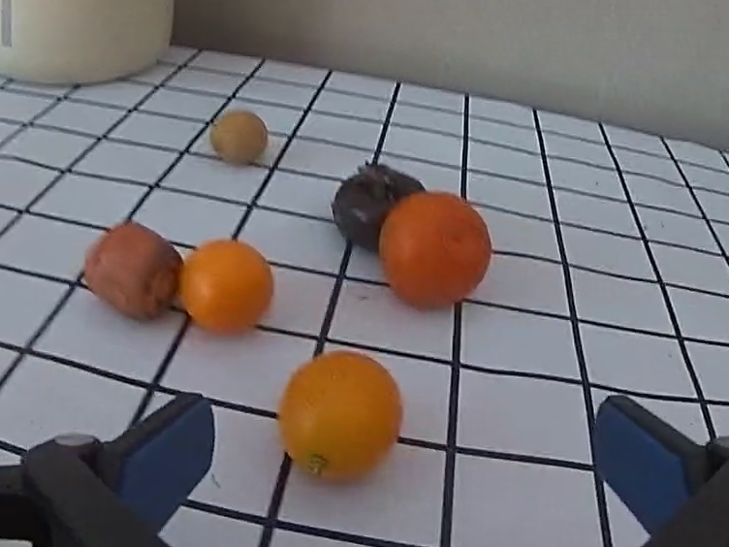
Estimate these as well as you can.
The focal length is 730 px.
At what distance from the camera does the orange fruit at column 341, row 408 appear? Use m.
0.189m
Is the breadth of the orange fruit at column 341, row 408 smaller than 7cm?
Yep
